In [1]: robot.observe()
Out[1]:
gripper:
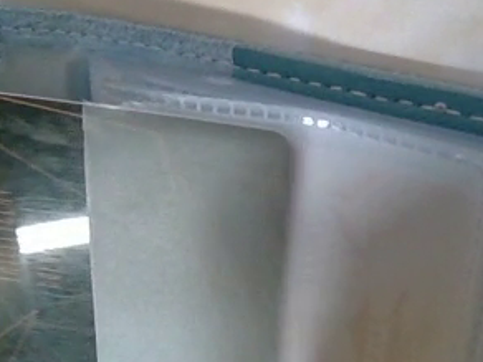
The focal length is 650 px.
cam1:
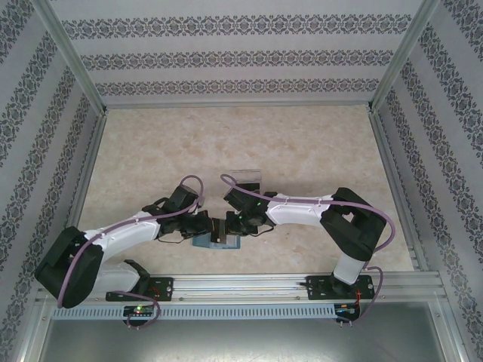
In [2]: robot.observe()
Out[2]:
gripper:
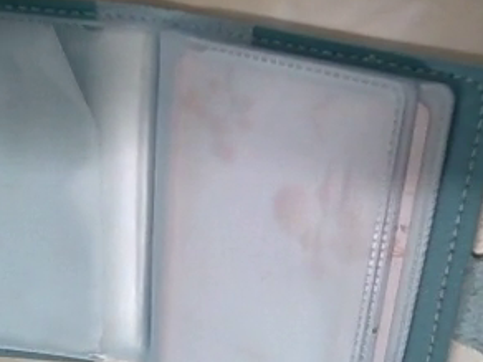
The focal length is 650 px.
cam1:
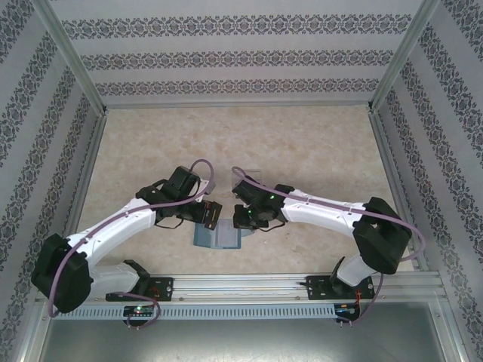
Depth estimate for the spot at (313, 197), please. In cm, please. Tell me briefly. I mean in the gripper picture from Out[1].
Roughly 8.3 centimetres from the viewpoint.
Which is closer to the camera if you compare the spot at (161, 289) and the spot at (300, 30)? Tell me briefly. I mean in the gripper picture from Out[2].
Going with the spot at (300, 30).
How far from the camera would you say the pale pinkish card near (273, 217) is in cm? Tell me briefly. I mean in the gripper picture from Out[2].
Close to 14.8 centimetres.
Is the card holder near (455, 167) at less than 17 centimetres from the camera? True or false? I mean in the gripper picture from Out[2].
True.
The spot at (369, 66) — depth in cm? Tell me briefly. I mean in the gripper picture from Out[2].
13.5 centimetres from the camera.
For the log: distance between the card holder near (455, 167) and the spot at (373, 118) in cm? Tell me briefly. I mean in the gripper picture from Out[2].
approx 2.0 centimetres
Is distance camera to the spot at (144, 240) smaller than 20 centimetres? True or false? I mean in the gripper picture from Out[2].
True.
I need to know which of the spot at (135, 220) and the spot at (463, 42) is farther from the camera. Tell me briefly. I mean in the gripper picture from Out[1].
That's the spot at (135, 220).
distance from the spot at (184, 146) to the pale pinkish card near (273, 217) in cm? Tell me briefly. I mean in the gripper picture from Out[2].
That's roughly 2.7 centimetres.
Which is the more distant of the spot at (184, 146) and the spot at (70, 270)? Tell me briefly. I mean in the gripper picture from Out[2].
The spot at (70, 270).
